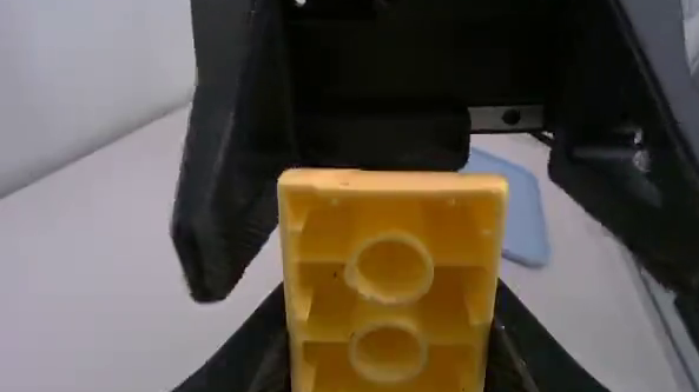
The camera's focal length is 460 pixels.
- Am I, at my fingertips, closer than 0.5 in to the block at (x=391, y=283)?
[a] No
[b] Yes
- [a] No
